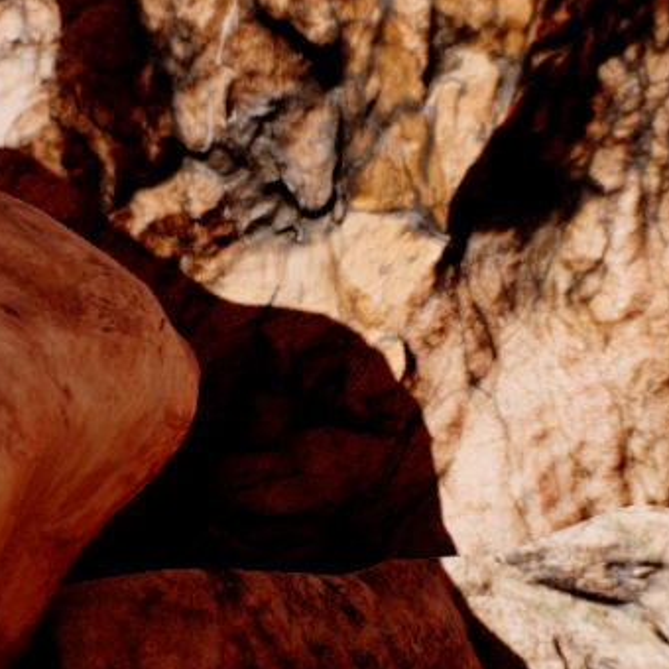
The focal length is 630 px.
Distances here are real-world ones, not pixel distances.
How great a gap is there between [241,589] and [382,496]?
13.9 feet

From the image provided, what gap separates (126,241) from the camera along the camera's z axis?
1509 cm

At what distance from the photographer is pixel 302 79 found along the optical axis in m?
15.5

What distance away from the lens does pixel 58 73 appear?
14729 millimetres

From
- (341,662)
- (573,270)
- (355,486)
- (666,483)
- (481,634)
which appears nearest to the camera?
(341,662)

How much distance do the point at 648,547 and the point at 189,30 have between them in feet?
48.8

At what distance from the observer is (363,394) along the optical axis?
1336 centimetres

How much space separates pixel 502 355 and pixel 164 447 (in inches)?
353

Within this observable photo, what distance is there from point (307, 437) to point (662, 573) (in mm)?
7046

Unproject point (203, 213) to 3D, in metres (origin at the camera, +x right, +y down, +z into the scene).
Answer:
(-3.42, -2.99, 16.66)

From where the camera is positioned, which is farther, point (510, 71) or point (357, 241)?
point (357, 241)

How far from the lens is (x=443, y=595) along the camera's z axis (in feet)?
32.9

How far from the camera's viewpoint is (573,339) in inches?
575

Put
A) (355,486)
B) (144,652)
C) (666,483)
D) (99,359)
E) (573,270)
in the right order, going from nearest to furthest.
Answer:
(99,359), (144,652), (355,486), (666,483), (573,270)

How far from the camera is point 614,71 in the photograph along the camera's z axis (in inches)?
535

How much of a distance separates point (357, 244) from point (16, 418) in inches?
468

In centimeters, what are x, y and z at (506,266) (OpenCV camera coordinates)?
(392, -143, 1510)

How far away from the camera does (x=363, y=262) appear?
15.0m

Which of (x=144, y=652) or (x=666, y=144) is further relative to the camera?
(x=666, y=144)

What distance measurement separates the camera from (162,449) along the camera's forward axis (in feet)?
26.3

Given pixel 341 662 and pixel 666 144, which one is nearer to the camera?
pixel 341 662

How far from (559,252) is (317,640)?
1077 centimetres

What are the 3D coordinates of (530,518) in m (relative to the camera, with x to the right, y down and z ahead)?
(3.94, 3.79, 12.57)
